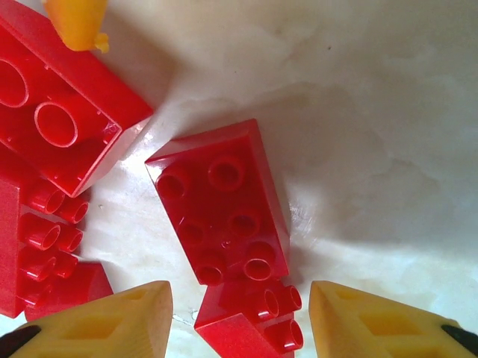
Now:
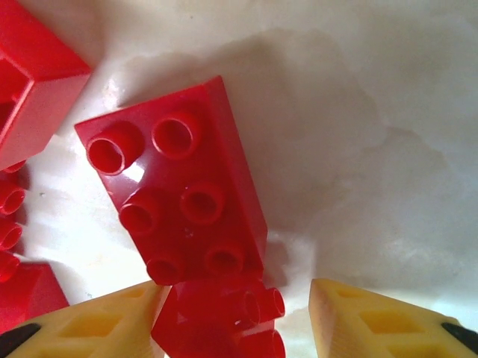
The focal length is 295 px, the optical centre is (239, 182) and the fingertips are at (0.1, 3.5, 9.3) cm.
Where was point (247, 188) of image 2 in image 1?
[276, 206]
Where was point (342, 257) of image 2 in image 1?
[352, 262]
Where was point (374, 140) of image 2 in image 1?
[381, 169]
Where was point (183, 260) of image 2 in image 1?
[223, 265]
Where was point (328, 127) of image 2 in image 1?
[342, 158]
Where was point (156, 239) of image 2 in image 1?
[205, 250]
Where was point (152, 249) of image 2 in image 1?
[201, 257]
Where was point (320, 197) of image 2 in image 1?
[334, 212]
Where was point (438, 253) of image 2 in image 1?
[434, 261]
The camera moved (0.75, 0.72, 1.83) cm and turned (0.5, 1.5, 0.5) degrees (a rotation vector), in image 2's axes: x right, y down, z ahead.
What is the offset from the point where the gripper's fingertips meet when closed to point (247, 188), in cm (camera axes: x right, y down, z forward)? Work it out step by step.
Same point in image 1: (276, 206)
Lens distortion: small
Corrected for the turn = (276, 206) rotated by (-0.5, -1.5, -0.5) degrees = (268, 208)
Parallax in x = 268 - 247 = 21 px
Pixels from centre = 268 - 239 = 29 px
Depth = (focal length * move right - pixels from centre * move ahead) / parallax = (295 * 0.75 - 29 * 1.83) / 21 = (221.25 - 53.07) / 21 = 168.18 / 21 = 8.0 cm
Right of the camera = (x - centre x) * depth / focal length = (247 - 239) * 8.0 / 295 = 0.2 cm
Down from the camera = (y - centre y) * depth / focal length = (188 - 182) * 8.0 / 295 = 0.2 cm
Offset = (right, down, depth) - fingertips = (0.2, 0.2, 8.0) - (0.1, 3.5, 9.3) = (0.1, -3.3, -1.3) cm
Between the fingers? no
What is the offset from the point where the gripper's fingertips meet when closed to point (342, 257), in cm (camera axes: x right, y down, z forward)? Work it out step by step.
Same point in image 1: (352, 262)
Lens distortion: small
Corrected for the turn = (352, 262) rotated by (-0.5, -1.5, -0.5) degrees = (344, 263)
Parallax in y = 263 - 257 = 6 px, too small to triangulate
Estimated depth: about 9.2 cm
Right of the camera = (x - centre x) * depth / focal length = (342 - 239) * 9.2 / 295 = 3.2 cm
Down from the camera = (y - centre y) * depth / focal length = (257 - 182) * 9.2 / 295 = 2.3 cm
Offset = (right, down, depth) - fingertips = (3.2, 2.3, 9.2) - (0.1, 3.5, 9.3) = (3.1, -1.2, -0.1) cm
Between the fingers? maybe
